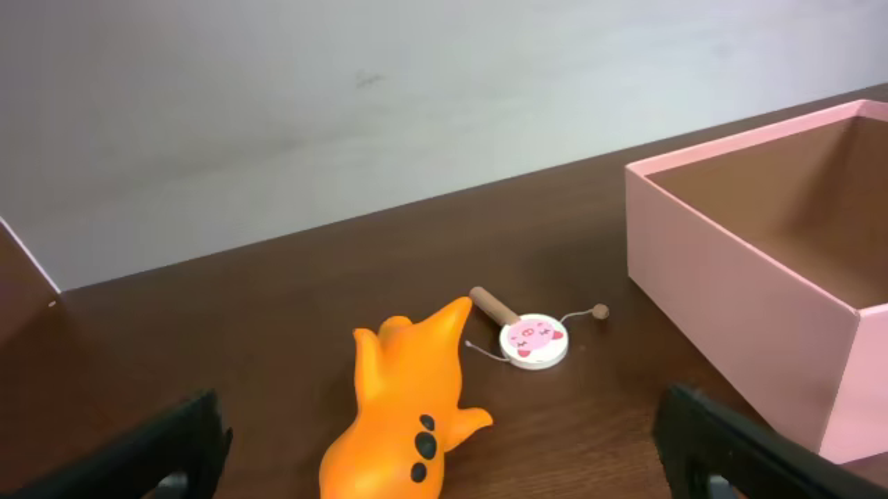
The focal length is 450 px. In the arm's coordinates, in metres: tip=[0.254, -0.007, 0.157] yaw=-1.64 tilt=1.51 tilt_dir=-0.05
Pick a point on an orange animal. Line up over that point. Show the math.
Orange animal: at (383, 459)
Going straight down, the gripper lands: below the image
Offset right in the image ≈ -0.054 m
Offset up in the image ≈ 0.067 m
Image right, in the arm's axes = (cos(yaw), sin(yaw)) = (cos(-1.64), sin(-1.64)) = (-0.069, -0.998)
Image up, in the arm's axes = (-sin(yaw), cos(yaw)) = (0.998, -0.069)
Move = offset right × image right + offset up × image up = -0.054 × (-0.069, -0.998) + 0.067 × (0.998, -0.069) = (0.071, 0.049) m
Goal = tip + move = (0.254, -0.007) + (0.071, 0.049) = (0.325, 0.042) m
Length of the move = √(0.071² + 0.049²) = 0.086 m
Lined up before the move (within 0.02 m)? 0.086 ≥ 0.02, so no
